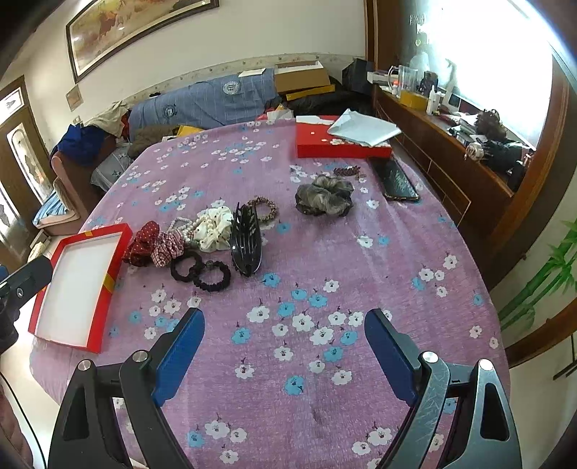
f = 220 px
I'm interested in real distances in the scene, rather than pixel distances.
the spot at 321,288 ↔ the spot at 126,121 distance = 2328 mm
closer: the spot at 330,349 or the spot at 234,167 = The spot at 330,349
Distance (the spot at 234,167, the spot at 114,129) = 1931 mm
depth gap the spot at 114,129 vs the spot at 321,288 = 1088 mm
depth of the spot at 467,183 = 401 mm
